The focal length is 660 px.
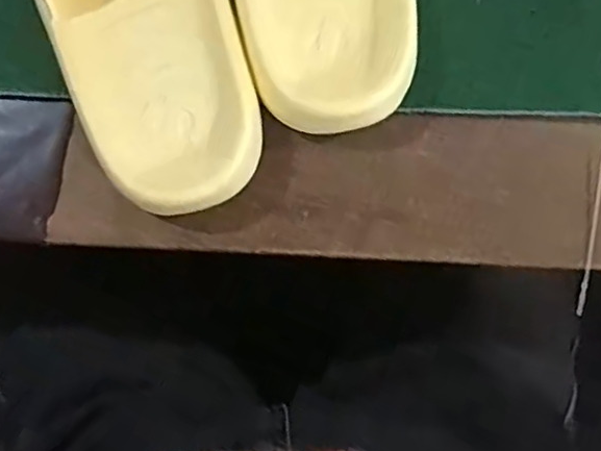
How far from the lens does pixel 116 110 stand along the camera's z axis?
0.31m

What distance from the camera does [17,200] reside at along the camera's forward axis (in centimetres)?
32.2

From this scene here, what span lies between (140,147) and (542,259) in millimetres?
198

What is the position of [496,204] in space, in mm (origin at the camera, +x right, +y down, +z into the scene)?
(93, -13, 332)

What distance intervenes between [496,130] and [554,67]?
0.04 meters

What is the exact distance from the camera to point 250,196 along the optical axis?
32.5 cm

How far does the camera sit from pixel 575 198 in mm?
331

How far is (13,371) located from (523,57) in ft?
1.28

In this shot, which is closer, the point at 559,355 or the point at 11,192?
the point at 11,192

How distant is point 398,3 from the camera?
31.8 centimetres

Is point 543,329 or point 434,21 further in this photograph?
point 543,329

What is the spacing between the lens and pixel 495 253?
33.0 centimetres

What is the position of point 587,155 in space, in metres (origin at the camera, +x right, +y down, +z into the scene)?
(0.137, -0.036, 0.332)

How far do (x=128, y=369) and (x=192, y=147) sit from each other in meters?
0.20

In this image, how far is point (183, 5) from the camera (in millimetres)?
312

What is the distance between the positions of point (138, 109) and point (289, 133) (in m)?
0.07

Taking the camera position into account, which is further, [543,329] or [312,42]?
[543,329]

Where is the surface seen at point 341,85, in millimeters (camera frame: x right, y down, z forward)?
(19, -67, 310)

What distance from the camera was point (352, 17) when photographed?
317mm

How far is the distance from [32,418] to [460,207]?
31.5 cm

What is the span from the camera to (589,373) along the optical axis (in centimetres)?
50.6
